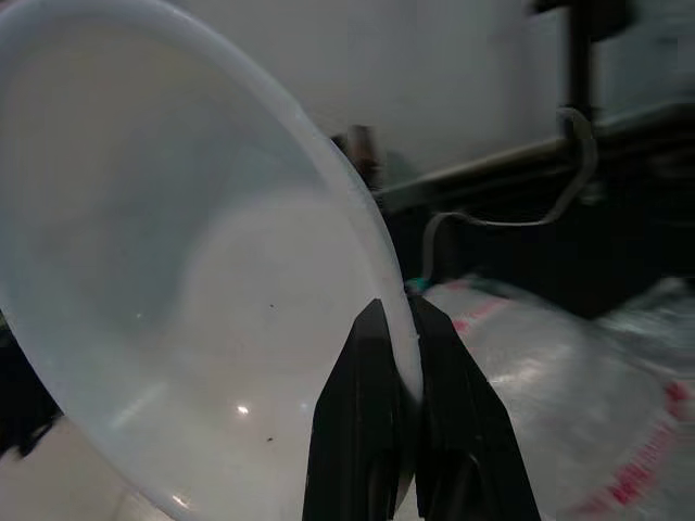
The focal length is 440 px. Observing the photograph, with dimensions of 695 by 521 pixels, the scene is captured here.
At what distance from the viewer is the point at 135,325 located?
0.17 meters

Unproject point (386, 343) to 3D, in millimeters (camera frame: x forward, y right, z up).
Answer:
(75, 7, -15)

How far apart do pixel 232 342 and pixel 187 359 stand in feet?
0.08

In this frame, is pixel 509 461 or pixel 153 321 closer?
pixel 509 461

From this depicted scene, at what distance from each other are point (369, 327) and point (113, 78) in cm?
8.1

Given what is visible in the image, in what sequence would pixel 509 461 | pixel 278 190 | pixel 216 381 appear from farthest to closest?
pixel 216 381 → pixel 278 190 → pixel 509 461

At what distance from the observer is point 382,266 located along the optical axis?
6.9 cm

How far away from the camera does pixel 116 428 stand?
0.511 ft

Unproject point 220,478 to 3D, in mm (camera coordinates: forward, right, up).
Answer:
(148, -42, -75)

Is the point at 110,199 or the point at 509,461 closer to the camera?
the point at 509,461

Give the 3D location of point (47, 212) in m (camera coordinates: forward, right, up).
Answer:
(0.142, -0.096, 0.014)

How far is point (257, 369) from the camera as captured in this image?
0.462 feet

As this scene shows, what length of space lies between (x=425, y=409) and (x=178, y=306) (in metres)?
0.11

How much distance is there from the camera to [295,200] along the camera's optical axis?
11.0 centimetres

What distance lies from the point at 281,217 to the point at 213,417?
3.24 inches

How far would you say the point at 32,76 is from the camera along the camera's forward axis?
0.10 metres

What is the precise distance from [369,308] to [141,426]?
0.12 meters

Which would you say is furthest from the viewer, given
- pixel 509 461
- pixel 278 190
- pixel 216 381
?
pixel 216 381

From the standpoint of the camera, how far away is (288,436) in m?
0.13

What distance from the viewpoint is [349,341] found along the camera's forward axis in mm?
79

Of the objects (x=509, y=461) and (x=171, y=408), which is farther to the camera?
(x=171, y=408)

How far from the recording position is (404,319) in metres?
0.07
